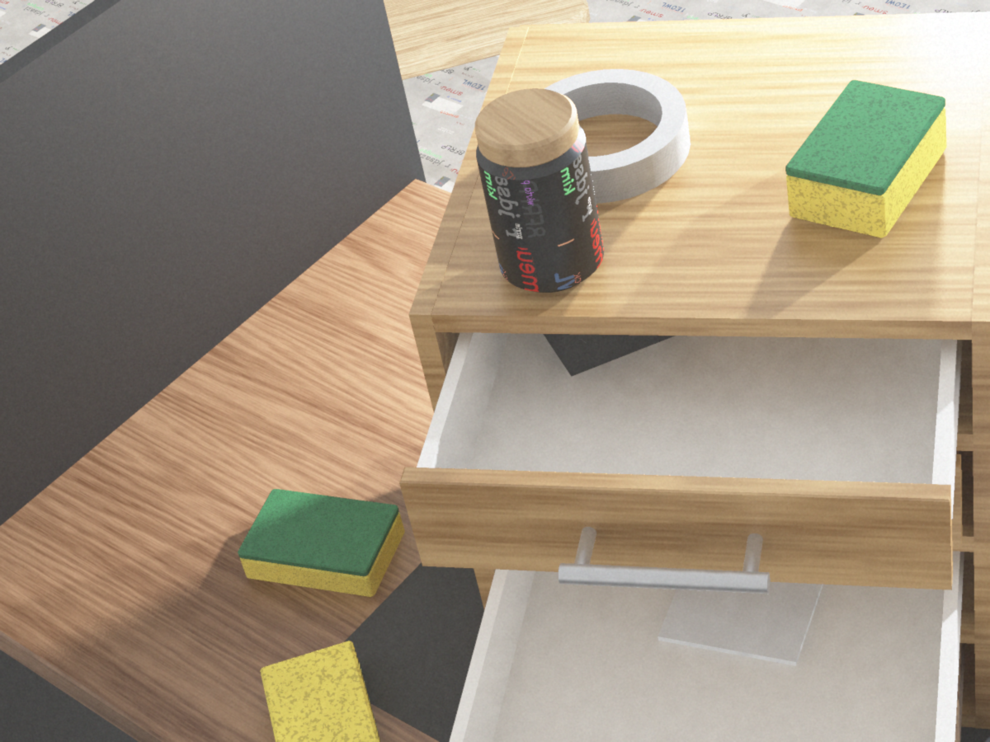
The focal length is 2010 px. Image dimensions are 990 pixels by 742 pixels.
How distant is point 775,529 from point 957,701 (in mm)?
267

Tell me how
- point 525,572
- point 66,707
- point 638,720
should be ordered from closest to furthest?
point 638,720
point 525,572
point 66,707

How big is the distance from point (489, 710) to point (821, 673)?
0.203 meters

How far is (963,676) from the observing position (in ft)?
4.271

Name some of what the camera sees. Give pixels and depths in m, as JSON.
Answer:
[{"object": "jar", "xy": [539, 190], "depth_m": 1.082}]

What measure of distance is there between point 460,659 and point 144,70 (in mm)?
515

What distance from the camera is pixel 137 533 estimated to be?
1.556 m

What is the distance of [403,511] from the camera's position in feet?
5.005

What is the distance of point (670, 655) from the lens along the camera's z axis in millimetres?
1251

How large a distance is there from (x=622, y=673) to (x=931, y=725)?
190 mm

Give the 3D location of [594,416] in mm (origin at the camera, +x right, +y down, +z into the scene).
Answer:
(58, 27, 1175)

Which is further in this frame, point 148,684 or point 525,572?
point 148,684

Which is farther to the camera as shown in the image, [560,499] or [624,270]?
[624,270]

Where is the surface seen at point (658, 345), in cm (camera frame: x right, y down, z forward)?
(9.9, -1.5, 121.2)

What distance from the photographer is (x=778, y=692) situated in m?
1.216

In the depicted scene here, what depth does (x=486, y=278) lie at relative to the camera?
3.795 feet

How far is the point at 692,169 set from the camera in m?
1.201

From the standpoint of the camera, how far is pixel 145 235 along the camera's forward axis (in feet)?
5.254
